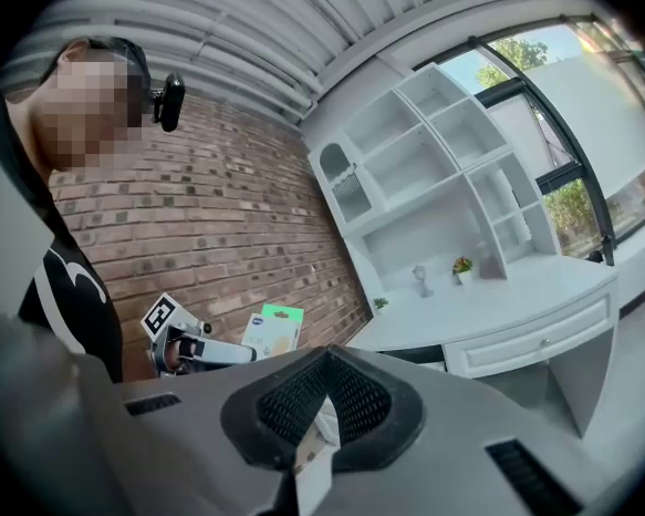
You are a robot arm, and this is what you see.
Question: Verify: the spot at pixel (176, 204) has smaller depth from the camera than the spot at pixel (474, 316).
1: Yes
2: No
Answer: 2: No

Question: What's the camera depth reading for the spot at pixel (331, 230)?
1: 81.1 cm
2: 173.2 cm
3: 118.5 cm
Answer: 3: 118.5 cm

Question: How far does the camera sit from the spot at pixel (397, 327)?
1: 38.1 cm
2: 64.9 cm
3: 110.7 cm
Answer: 2: 64.9 cm

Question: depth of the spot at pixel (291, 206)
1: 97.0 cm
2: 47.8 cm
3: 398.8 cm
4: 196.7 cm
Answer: 1: 97.0 cm

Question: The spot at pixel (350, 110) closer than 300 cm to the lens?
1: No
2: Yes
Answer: 2: Yes

